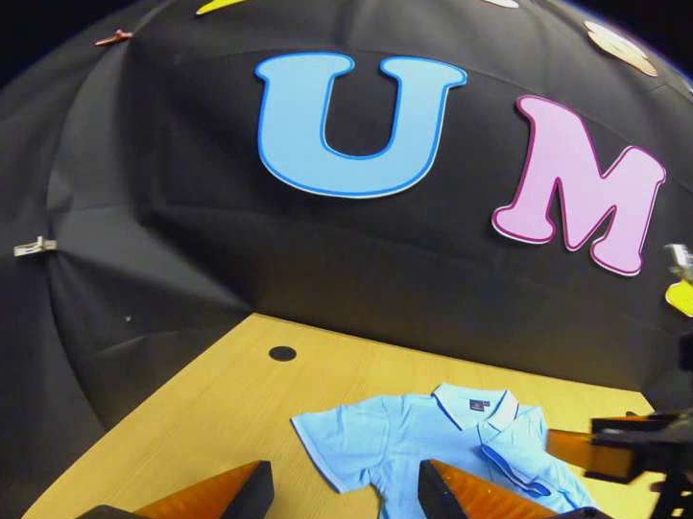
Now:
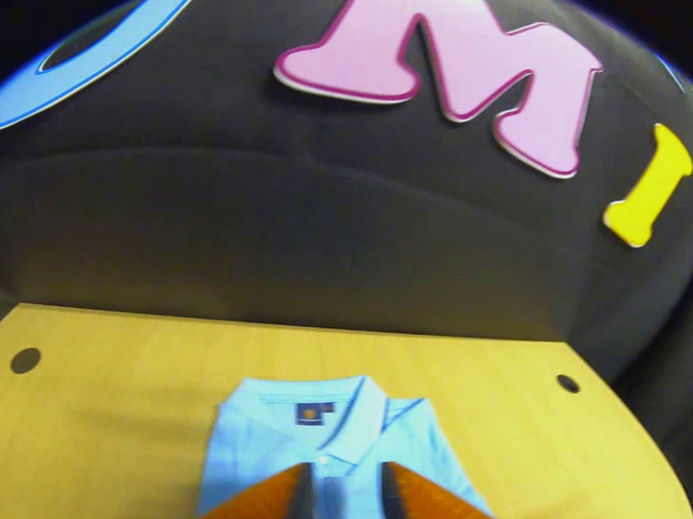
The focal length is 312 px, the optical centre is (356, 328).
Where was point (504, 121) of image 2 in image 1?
[596, 246]
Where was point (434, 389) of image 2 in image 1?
[544, 404]
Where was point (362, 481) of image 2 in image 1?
[504, 440]
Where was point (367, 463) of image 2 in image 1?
[506, 431]
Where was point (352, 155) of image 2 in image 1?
[519, 270]
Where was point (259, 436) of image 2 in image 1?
[452, 412]
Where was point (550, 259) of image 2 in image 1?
[620, 329]
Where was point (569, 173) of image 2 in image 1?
[635, 271]
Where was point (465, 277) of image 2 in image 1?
[568, 339]
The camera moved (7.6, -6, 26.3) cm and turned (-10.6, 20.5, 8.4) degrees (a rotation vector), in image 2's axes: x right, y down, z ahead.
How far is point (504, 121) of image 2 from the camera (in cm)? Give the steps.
In image 1: (596, 246)
Lens distortion: too large to triangulate
Estimated depth ≈ 21.0 cm
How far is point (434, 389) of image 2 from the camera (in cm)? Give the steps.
In image 1: (544, 404)
Lens distortion: too large to triangulate
Estimated depth ≈ 35.5 cm
